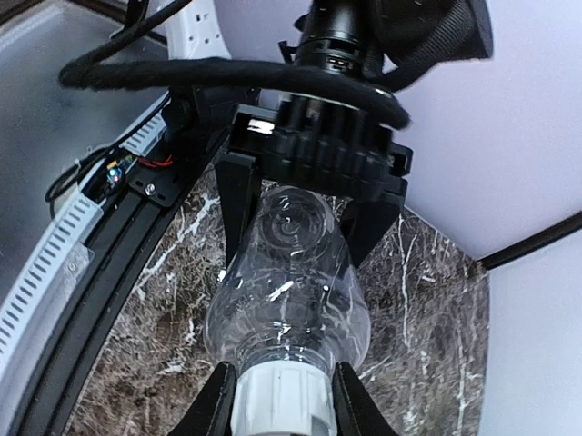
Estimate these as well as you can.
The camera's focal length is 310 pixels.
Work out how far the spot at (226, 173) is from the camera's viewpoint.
Roughly 15.3 cm from the viewpoint.

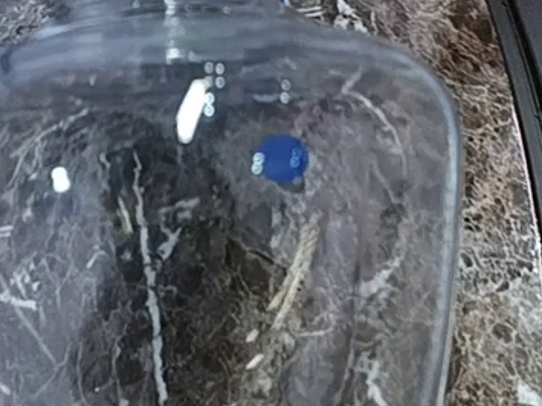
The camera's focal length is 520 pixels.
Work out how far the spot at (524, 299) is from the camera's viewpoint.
Roughly 22.9 cm from the viewpoint.

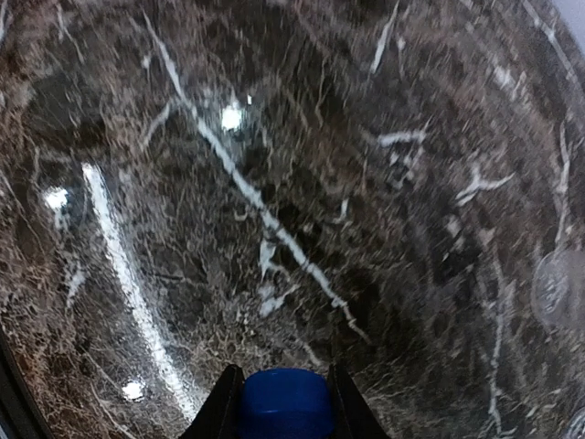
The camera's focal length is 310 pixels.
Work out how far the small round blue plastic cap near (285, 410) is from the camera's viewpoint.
Roughly 7.1 cm from the viewpoint.

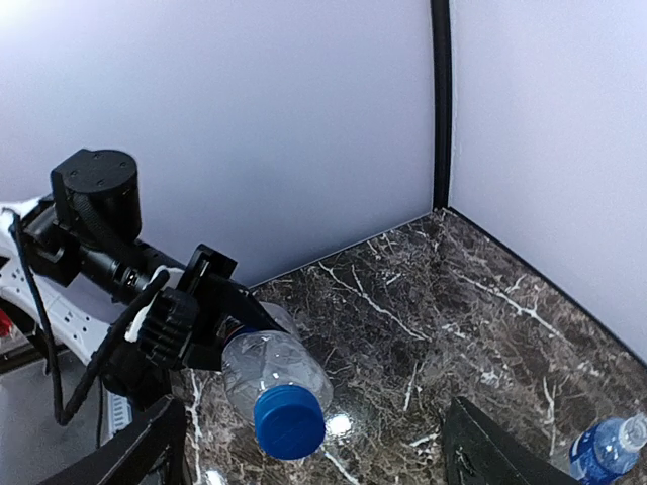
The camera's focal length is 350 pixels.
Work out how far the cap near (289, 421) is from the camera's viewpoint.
Roughly 13.3 cm from the viewpoint.

